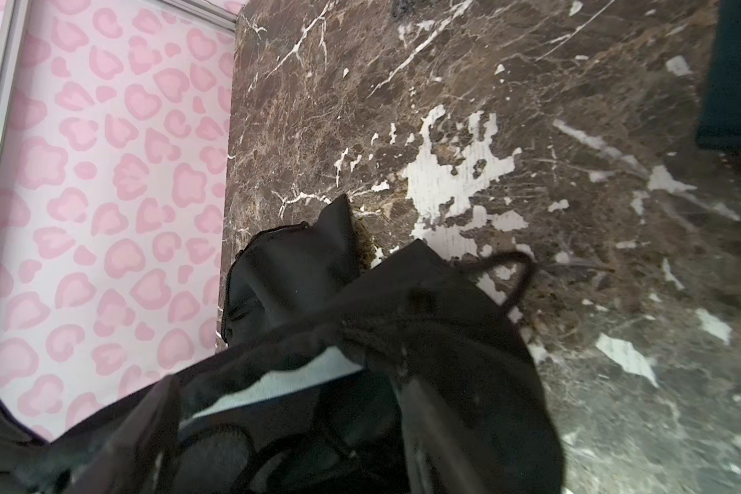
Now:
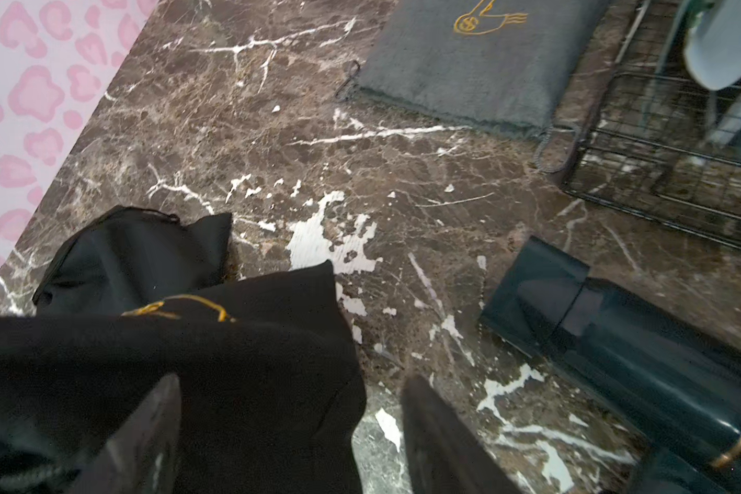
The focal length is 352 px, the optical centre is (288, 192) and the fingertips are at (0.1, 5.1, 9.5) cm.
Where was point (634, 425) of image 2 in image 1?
out of view
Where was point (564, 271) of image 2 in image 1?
out of view
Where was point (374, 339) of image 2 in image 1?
[551, 250]
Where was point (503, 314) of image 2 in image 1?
[738, 114]
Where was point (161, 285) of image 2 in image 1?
[301, 287]
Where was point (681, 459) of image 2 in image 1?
out of view
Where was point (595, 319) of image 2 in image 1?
out of view
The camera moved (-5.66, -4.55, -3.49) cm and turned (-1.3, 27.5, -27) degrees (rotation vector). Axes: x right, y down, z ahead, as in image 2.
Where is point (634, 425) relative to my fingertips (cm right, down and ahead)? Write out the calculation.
Match in image 1: out of view, so can't triangulate
Estimated depth ≈ 20.3 cm
Right of the camera ≈ 20.0 cm
Down from the camera ≈ 12.6 cm
From the fingertips = (right, down, depth) − fingertips = (20.0, 12.6, 20.3) − (0.1, 5.1, 9.5) = (19.9, 7.5, 10.8) cm
Between the fingers? no
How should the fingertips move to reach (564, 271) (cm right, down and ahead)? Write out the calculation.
Match in image 1: out of view, so can't triangulate
Estimated depth ≈ 23.1 cm
Right of the camera ≈ 18.2 cm
Down from the camera ≈ 4.8 cm
From the fingertips = (right, down, depth) − fingertips = (18.2, 4.8, 23.1) − (0.1, 5.1, 9.5) = (18.1, -0.3, 13.6) cm
Between the fingers? no
